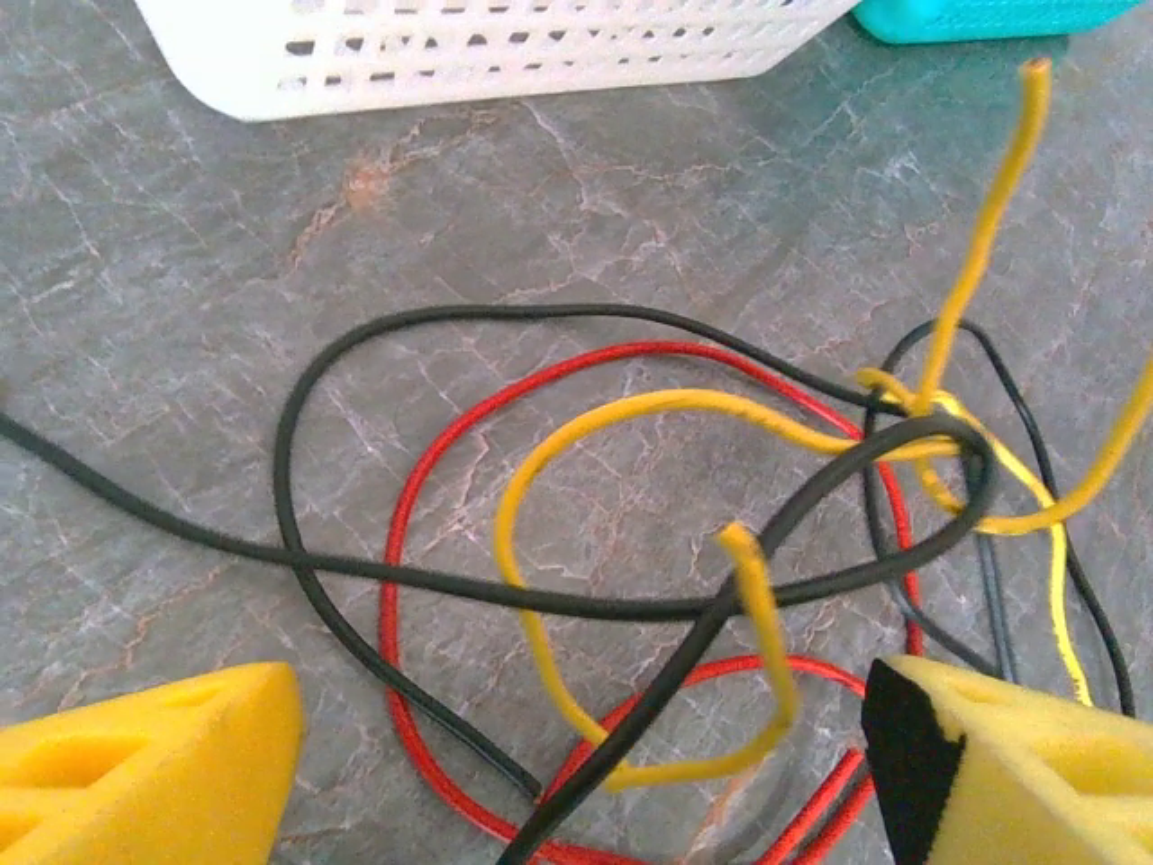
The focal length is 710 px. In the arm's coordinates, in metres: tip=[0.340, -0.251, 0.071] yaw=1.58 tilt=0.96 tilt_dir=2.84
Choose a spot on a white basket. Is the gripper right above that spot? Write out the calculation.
White basket: pixel (254, 58)
Spot straight below the gripper: (469, 721)
Error right in the image ≈ -0.061 m
Error up in the image ≈ 0.123 m
Image right, in the arm's axes = (cos(yaw), sin(yaw)) = (cos(1.58), sin(1.58)) = (-0.009, 1.000)
Image up, in the arm's axes = (-sin(yaw), cos(yaw)) = (-1.000, -0.009)
Move = error right × image right + error up × image up = -0.061 × (-0.009, 1.000) + 0.123 × (-1.000, -0.009) = (-0.122, -0.062) m
Target = tip + move = (0.340, -0.251) + (-0.122, -0.062) = (0.218, -0.313) m
Length of the move = √((-0.122)² + (-0.062)²) = 0.137 m
Lined up (within 0.02 m)? 0.137 ≥ 0.02, so no
